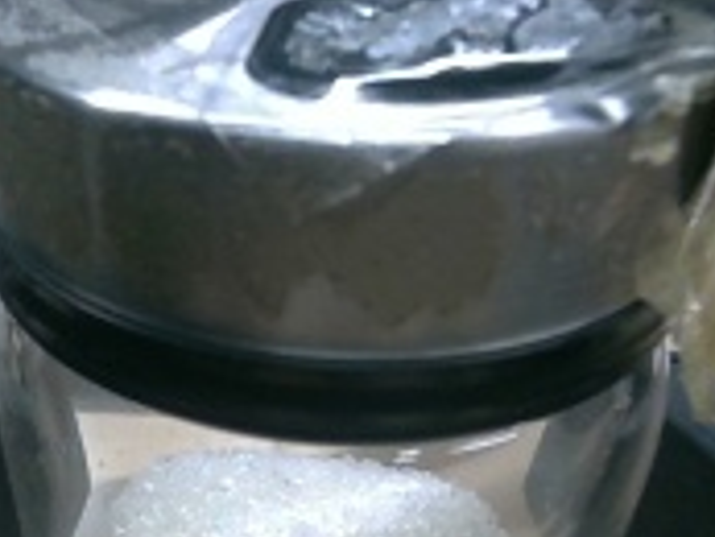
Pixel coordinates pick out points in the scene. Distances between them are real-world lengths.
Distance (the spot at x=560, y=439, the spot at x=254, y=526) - 0.9 in
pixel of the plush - no plush visible
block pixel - not in view
